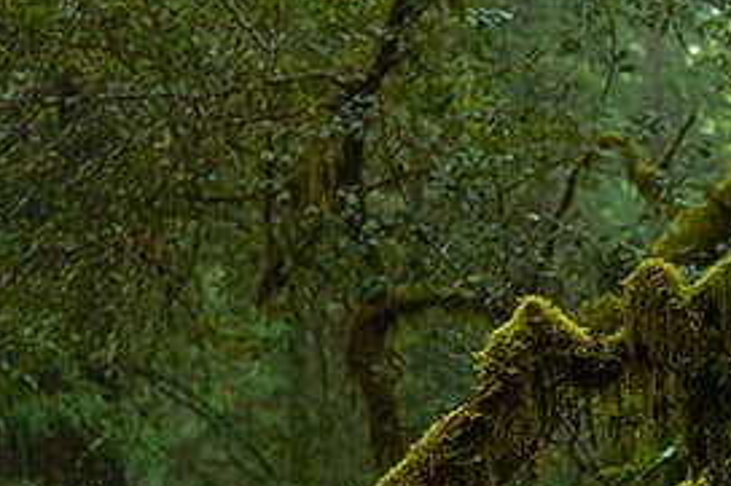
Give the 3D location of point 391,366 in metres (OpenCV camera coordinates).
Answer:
(0.13, 0.64, 9.28)

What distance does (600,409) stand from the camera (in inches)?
153

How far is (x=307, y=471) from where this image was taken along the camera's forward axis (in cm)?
1230

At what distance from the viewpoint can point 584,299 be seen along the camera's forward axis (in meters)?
8.61

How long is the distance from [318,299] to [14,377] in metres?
1.70

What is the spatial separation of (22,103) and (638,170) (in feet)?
10.2

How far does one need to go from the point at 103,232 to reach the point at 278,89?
45.5 inches

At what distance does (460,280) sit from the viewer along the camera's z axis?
8.52m

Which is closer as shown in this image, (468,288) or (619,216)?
(468,288)

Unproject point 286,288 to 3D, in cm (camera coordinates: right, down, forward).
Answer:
(-45, 26, 1007)

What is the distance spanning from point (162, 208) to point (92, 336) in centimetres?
88

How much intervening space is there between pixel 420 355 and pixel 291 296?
1845 mm

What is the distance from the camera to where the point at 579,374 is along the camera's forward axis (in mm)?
3556

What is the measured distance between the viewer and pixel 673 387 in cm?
350

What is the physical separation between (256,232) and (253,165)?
0.84 meters

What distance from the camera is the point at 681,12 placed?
30.8ft

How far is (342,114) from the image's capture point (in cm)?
843

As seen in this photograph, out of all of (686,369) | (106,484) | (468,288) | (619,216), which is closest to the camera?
(686,369)

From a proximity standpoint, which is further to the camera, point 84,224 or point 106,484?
point 106,484

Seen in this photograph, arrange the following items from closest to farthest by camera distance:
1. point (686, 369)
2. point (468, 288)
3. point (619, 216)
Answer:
point (686, 369), point (468, 288), point (619, 216)

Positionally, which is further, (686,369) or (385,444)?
(385,444)

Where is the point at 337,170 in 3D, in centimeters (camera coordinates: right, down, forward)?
(-14, -37, 901)

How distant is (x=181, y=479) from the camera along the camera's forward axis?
48.6 feet
